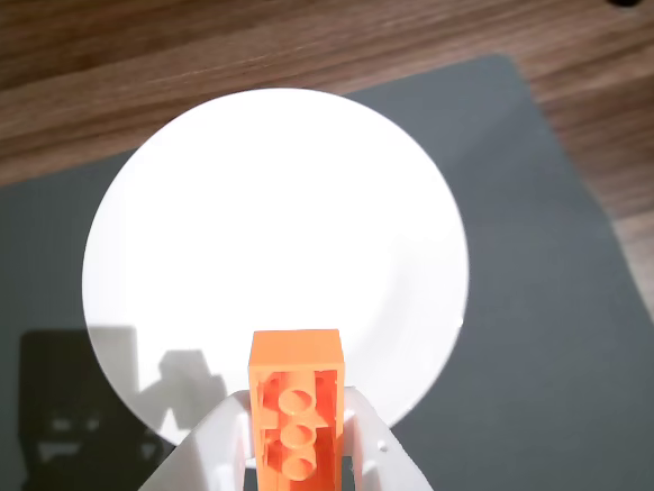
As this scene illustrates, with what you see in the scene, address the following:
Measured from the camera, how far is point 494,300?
8.08 inches

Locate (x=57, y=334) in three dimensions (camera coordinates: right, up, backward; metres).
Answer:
(-0.143, -0.047, -0.192)

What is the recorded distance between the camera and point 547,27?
0.27 metres

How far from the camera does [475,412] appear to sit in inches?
7.35

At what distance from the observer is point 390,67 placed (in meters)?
0.26

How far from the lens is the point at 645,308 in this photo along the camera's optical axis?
0.21 metres

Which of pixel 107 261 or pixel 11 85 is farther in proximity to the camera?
pixel 11 85

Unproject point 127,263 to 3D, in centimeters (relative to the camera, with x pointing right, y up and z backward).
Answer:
(-10.1, -0.9, -18.9)

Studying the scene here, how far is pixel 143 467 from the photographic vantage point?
0.566 ft

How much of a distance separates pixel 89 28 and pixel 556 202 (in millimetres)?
319

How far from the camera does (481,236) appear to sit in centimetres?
21.7

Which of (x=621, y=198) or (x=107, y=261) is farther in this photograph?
(x=621, y=198)

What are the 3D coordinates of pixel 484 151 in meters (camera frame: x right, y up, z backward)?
(0.089, 0.053, -0.236)

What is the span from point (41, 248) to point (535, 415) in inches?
10.69

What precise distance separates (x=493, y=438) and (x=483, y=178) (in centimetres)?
13.4

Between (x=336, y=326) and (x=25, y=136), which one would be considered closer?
(x=336, y=326)

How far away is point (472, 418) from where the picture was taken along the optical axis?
186 millimetres

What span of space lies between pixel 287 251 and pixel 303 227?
0.02 m

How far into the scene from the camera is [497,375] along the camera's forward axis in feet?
0.63

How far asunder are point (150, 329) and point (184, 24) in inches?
8.34

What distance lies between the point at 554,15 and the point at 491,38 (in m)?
0.05
